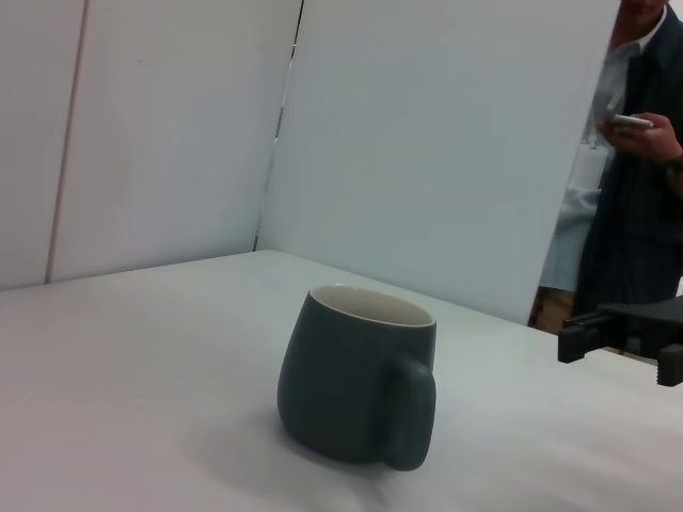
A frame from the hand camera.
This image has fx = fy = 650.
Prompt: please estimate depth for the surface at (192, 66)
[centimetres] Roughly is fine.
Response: About 69 centimetres

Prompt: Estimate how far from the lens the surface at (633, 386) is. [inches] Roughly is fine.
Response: About 25 inches

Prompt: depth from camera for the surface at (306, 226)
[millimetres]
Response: About 918 millimetres

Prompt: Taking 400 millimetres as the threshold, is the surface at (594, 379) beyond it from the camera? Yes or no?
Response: Yes

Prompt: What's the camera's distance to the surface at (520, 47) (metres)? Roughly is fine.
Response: About 0.79 metres

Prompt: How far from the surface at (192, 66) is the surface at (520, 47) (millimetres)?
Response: About 389 millimetres

